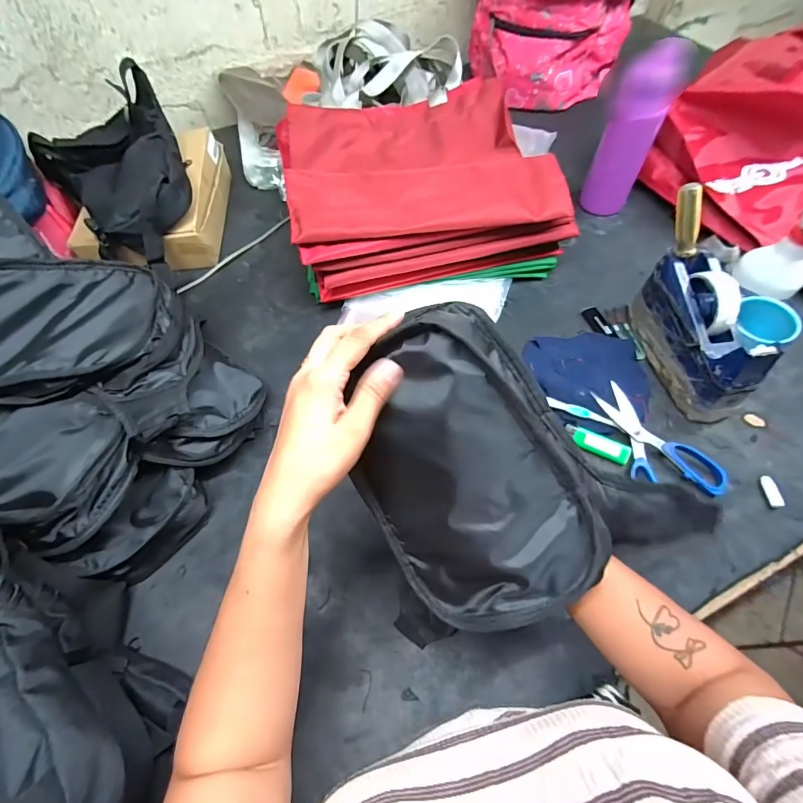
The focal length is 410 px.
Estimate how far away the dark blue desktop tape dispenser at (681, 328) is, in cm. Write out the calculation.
Edges: (648, 277), (746, 397)
True size ≈ 20.1 cm
Apparent size = √((746 - 648)² + (397 - 277)²) = 155 px
Depth = focal length · true size / apparent size = 410 · 20.1 / 155 = 53.2 cm
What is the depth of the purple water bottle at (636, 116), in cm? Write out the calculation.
Edges: (676, 36), (587, 213)
True size ≈ 32.5 cm
Apparent size = √((676 - 587)² + (213 - 36)²) = 198 px
Depth = focal length · true size / apparent size = 410 · 32.5 / 198 = 67.3 cm
